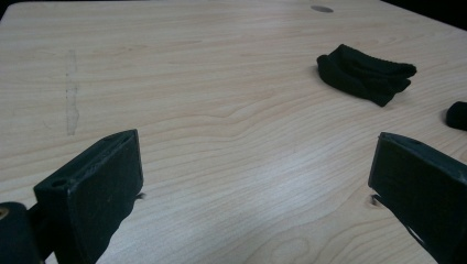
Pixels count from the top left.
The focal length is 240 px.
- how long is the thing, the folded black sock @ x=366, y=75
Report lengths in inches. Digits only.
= 4
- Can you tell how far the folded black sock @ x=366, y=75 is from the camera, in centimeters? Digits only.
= 25
